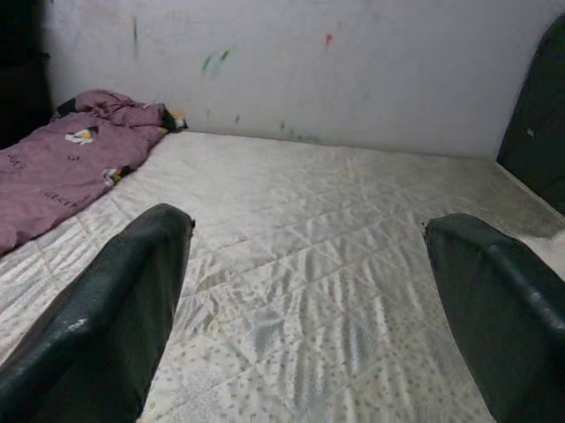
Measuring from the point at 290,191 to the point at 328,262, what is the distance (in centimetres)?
33.7

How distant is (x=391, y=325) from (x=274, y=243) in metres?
0.307

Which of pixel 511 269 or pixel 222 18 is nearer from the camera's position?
pixel 511 269

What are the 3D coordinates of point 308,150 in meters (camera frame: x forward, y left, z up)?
(1.377, -0.102, 0.220)

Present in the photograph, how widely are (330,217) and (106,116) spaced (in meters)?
0.999

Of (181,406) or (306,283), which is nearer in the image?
(181,406)

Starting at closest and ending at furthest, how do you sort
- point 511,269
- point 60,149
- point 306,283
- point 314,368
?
point 511,269 < point 314,368 < point 306,283 < point 60,149

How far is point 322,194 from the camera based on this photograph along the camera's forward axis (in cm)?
105.3

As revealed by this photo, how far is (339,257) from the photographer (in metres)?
0.780

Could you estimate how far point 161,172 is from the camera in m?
1.115

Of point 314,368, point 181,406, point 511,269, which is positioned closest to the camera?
point 511,269

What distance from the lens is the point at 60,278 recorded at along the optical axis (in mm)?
671

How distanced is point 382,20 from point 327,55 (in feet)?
0.720

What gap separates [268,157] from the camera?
1284mm

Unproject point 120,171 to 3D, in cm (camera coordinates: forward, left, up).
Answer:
(106.1, 47.4, 10.7)

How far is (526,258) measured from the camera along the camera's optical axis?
0.071 meters

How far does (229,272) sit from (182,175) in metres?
0.495

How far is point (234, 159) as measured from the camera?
1238 millimetres

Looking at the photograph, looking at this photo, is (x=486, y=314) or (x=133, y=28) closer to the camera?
(x=486, y=314)

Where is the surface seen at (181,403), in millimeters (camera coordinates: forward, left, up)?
(472, 131, -257)

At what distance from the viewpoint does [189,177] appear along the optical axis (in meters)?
1.095

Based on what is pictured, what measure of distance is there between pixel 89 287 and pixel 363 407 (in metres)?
0.514

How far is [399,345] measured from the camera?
582 mm
